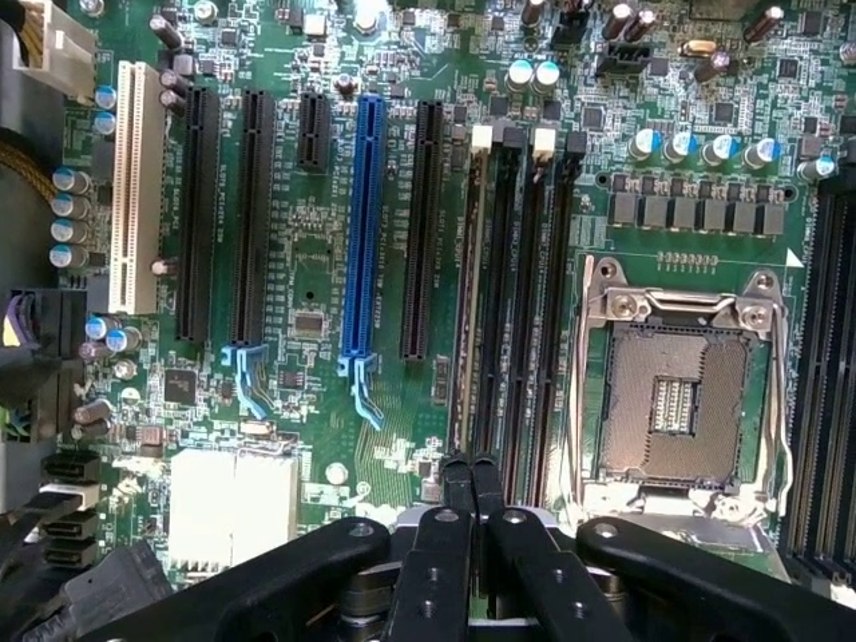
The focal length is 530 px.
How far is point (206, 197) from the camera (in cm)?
18.8
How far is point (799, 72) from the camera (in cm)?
18.3
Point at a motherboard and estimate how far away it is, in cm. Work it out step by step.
Pixel: (372, 237)
Edges: (87, 292), (807, 292)
Size in the image = 807 - 87 = 720 px
Physical size ≈ 26.1 cm
Distance = focal length · physical size / size in the image = 530 · 26.1 / 720 = 19.2 cm
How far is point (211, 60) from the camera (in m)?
0.188
